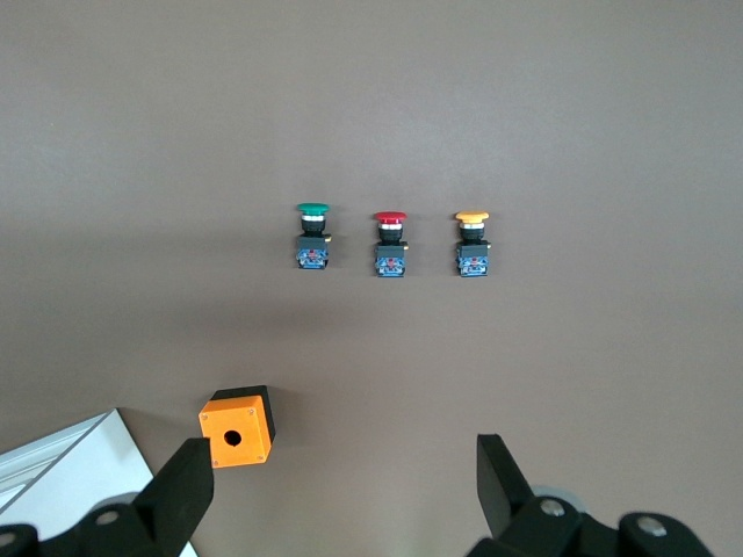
The forward distance from the fingertips along the tool axis to the orange box at 236,420 is 0.381 m.
Relative to the jaws, the side-to-side position of the orange box at 236,420 is 0.158 m to the left.
